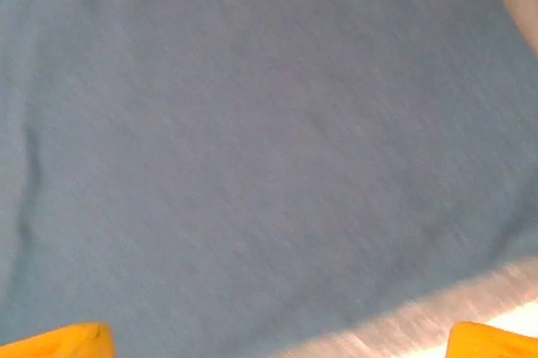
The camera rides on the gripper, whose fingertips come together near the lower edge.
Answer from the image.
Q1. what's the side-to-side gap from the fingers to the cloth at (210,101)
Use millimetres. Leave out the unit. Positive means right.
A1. -27

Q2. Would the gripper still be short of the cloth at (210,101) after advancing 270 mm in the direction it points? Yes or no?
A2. no

